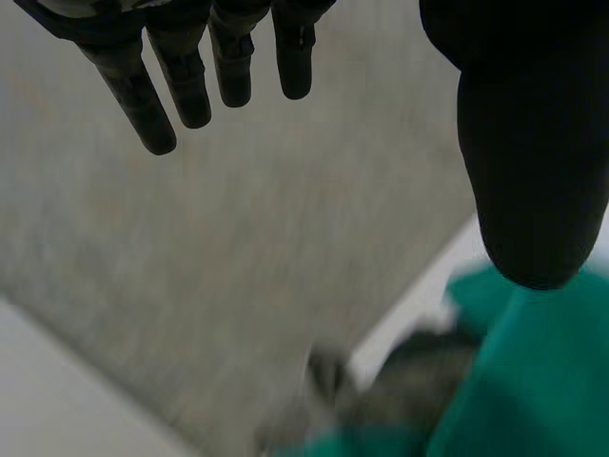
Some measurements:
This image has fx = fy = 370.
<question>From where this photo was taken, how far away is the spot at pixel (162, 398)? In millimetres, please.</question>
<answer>I'd estimate 534 millimetres.</answer>
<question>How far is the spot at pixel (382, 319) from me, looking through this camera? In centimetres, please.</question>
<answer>Close to 59.1 centimetres.</answer>
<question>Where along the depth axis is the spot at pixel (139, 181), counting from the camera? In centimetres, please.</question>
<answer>Around 52.2 centimetres.</answer>
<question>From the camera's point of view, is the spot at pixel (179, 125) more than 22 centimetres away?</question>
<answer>yes</answer>
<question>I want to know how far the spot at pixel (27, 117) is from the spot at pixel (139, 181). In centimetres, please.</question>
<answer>Close to 16.4 centimetres.</answer>
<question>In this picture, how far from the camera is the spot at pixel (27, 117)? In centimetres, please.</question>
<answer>Close to 49.5 centimetres.</answer>
